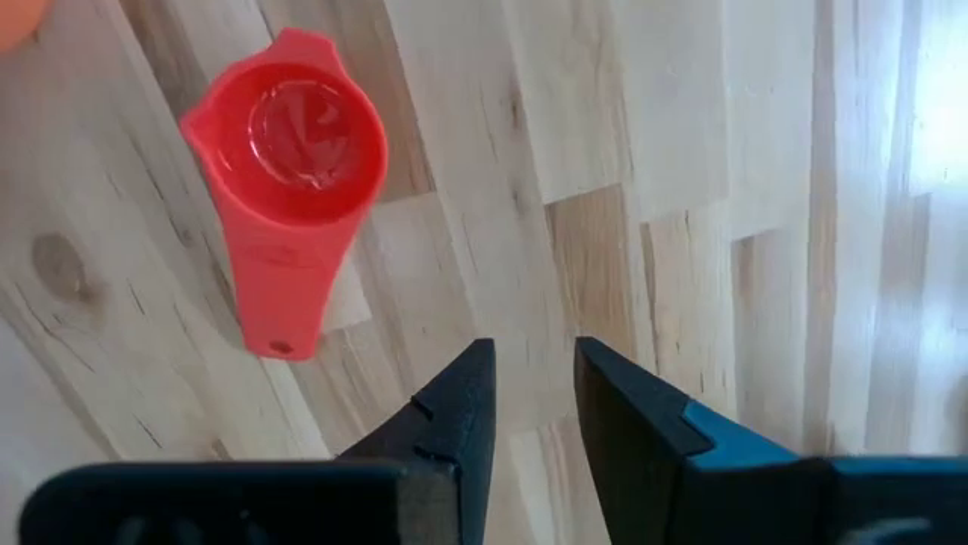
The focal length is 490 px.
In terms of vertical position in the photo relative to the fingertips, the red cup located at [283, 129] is further up.
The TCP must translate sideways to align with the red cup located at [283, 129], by 9 centimeters left.
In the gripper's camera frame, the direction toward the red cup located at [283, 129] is up.
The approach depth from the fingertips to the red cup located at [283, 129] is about 10 centimeters.
